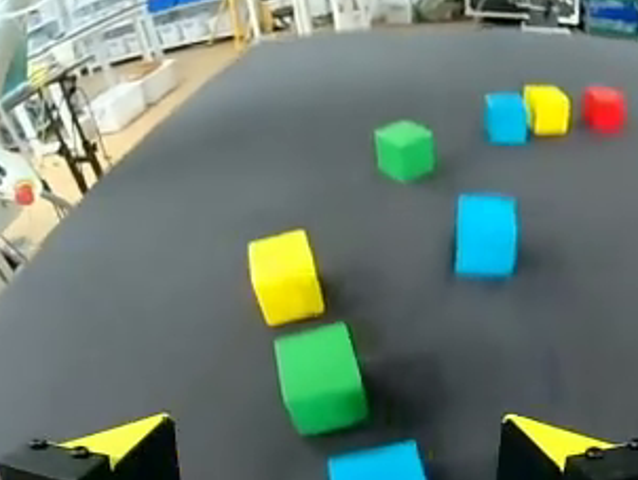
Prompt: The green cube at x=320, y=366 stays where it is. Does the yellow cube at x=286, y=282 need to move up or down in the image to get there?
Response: down

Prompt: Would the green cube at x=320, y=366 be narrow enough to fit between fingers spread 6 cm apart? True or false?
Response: true

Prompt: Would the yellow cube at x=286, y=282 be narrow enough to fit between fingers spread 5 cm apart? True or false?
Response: true

